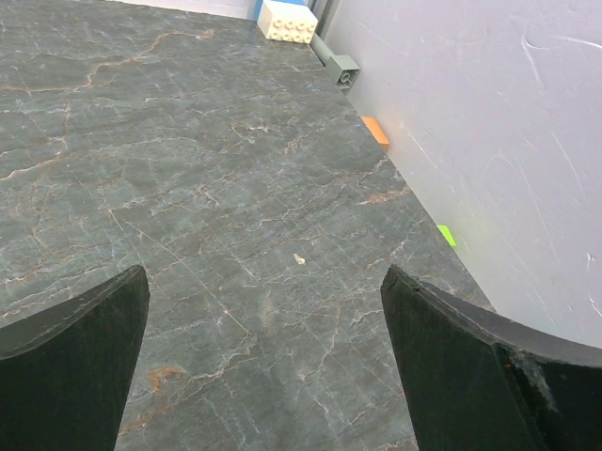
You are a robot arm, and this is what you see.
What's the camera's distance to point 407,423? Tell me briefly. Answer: Roughly 24.4 centimetres from the viewpoint.
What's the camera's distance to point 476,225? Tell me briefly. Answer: Roughly 39.8 centimetres from the viewpoint.
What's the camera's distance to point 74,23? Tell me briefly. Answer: Roughly 39.3 centimetres from the viewpoint.
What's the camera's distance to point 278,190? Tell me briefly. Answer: Roughly 33.5 centimetres from the viewpoint.
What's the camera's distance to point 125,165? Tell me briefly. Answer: Roughly 29.6 centimetres from the viewpoint.
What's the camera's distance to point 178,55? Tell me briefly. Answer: Roughly 41.6 centimetres from the viewpoint.
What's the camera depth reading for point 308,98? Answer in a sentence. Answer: It's 44.5 centimetres away.
